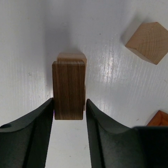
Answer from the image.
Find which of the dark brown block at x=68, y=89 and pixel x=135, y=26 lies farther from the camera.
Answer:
Pixel x=135, y=26
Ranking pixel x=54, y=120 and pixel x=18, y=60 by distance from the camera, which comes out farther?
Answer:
Pixel x=54, y=120
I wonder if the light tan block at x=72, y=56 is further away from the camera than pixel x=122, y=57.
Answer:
No
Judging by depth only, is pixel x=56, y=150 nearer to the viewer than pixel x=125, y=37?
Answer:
No
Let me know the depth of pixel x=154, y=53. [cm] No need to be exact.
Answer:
Approx. 14 cm
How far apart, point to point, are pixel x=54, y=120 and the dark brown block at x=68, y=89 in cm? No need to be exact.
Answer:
Approx. 8 cm
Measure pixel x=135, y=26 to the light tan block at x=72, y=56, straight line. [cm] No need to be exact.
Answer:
Approx. 8 cm
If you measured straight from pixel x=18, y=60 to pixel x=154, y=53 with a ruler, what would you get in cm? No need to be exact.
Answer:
Approx. 15 cm
